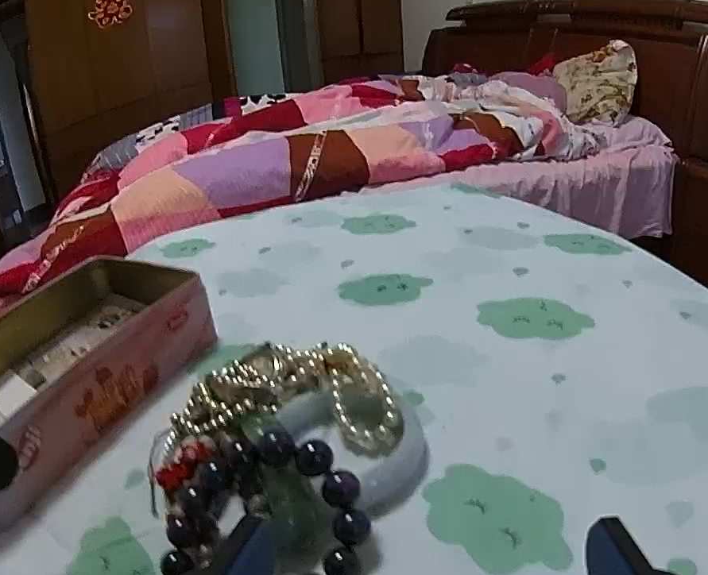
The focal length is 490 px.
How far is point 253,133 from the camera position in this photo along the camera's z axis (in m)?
1.254

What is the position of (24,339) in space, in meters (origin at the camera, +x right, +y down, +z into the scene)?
(-0.268, 0.024, 0.327)

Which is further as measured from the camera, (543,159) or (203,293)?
(543,159)

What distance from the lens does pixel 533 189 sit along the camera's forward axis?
46.32 inches

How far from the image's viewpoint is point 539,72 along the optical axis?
1.788 meters

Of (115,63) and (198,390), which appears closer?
(198,390)

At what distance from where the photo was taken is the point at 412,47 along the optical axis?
11.184 ft

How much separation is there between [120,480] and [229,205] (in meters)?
0.849

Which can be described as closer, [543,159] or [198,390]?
[198,390]

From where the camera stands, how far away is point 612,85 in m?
1.472

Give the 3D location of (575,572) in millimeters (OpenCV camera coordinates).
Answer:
(74, 94, 130)

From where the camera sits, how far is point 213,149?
113.9 centimetres

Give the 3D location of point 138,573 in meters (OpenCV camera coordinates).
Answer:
(-0.095, 0.111, 0.162)

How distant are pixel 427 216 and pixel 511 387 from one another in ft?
0.805

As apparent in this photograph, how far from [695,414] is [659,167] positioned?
144.4 centimetres

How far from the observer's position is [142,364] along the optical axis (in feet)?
0.881

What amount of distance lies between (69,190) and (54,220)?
2020 mm

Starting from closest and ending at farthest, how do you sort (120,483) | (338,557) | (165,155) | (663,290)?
1. (338,557)
2. (120,483)
3. (663,290)
4. (165,155)

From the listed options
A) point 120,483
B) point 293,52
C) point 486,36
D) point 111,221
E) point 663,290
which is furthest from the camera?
point 293,52

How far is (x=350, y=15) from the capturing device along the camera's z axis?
3210 mm

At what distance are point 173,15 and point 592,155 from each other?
2865mm

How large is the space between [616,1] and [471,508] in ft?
6.998

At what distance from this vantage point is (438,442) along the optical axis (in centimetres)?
20.6
